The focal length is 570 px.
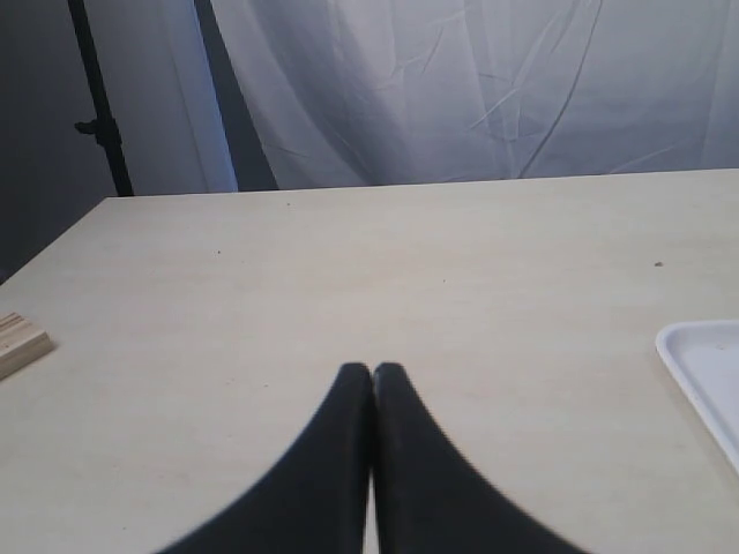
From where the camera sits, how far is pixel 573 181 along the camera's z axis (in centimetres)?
65.6

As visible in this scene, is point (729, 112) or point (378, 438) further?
point (729, 112)

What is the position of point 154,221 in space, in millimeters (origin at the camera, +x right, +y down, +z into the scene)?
(-247, -34, 660)

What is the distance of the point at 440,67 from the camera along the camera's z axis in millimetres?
703

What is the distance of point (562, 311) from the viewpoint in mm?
443

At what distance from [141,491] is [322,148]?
549 mm

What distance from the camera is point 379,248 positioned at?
553 millimetres

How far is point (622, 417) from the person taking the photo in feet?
1.135

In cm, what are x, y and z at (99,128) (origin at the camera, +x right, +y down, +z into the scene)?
(-31.3, -14.3, 67.0)

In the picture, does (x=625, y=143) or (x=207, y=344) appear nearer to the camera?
(x=207, y=344)

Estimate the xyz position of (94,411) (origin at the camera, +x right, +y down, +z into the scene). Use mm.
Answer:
(-186, 109, 389)

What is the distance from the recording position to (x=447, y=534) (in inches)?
2.41

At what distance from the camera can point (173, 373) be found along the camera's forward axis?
1.362ft

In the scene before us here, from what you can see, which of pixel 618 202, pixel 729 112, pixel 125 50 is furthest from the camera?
pixel 125 50

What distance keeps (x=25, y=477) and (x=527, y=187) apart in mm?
538

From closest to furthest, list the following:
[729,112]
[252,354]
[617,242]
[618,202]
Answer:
1. [252,354]
2. [617,242]
3. [618,202]
4. [729,112]

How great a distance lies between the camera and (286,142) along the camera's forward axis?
80.5 cm

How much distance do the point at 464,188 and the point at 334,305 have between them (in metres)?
0.266

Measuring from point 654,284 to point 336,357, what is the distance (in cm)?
26.4

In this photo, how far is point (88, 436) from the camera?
0.369m

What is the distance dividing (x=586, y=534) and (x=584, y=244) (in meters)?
0.302

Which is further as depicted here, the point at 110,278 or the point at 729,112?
the point at 729,112

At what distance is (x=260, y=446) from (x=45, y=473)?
0.423 ft
